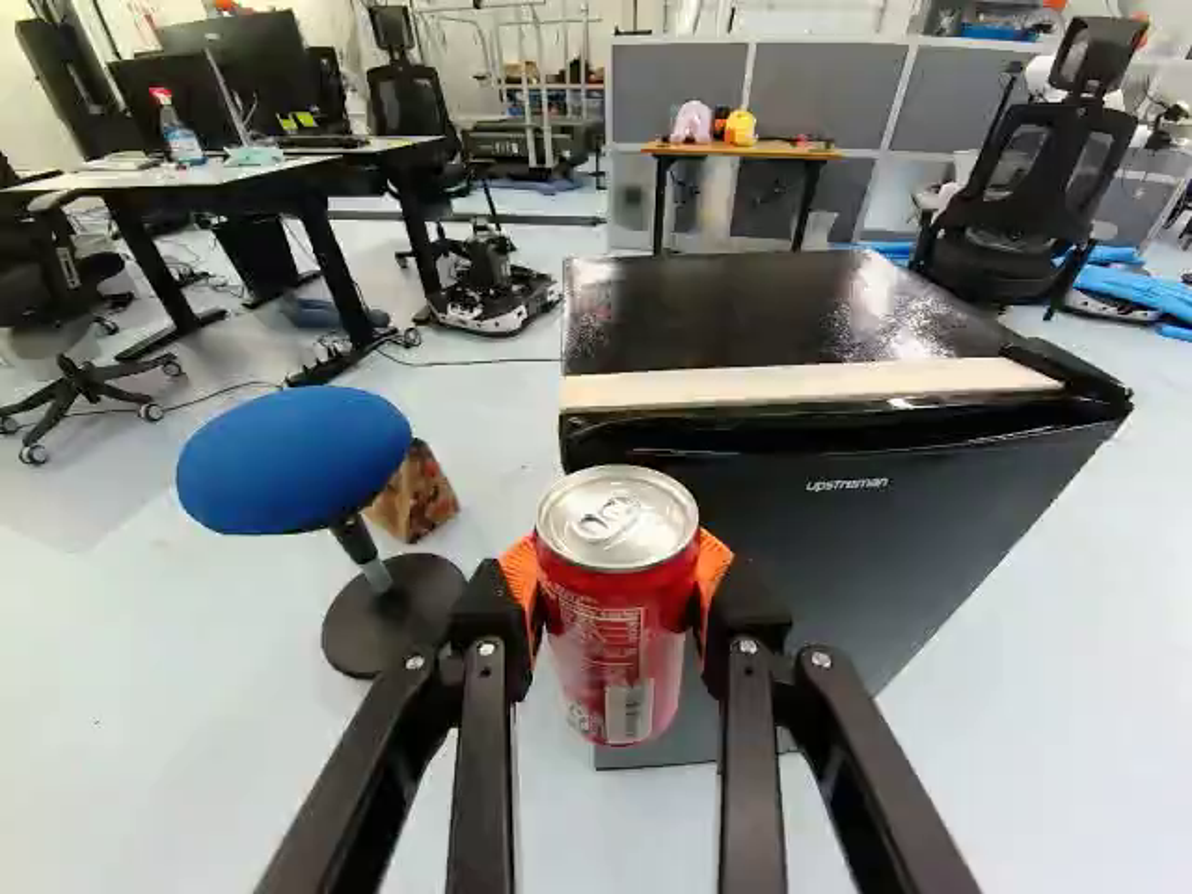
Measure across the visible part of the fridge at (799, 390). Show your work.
Actual span ≈ 56.7 cm
Edges: (634, 257), (1003, 556)
Span in pixels = √((1003 − 634)² + (556 − 257)²) = 475 px
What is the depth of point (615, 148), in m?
2.92
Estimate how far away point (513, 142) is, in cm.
485.9
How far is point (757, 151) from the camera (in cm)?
229.9
